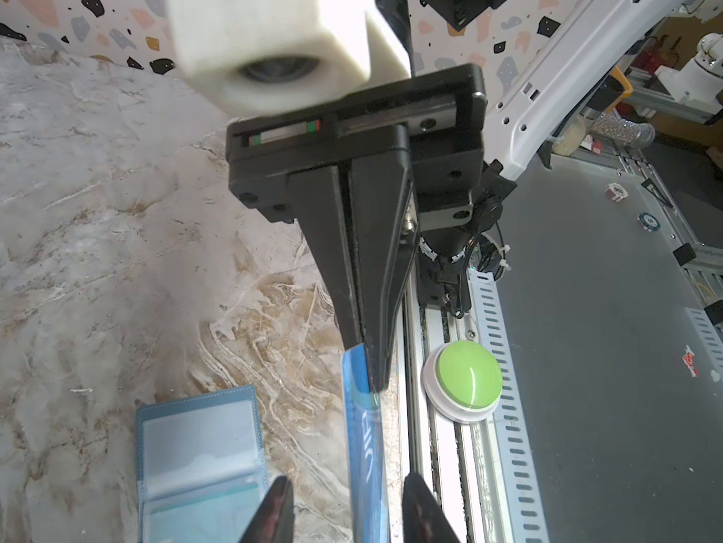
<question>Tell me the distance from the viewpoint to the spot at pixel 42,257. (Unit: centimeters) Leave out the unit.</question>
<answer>37</answer>
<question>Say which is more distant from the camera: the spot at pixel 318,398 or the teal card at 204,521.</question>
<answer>spot at pixel 318,398</answer>
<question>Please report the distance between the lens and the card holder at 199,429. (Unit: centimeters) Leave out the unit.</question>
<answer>31</answer>
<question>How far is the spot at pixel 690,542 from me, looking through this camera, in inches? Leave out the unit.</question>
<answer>15</answer>
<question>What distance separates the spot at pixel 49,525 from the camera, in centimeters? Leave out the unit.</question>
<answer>25</answer>
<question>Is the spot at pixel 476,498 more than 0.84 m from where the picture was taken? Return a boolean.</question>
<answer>false</answer>
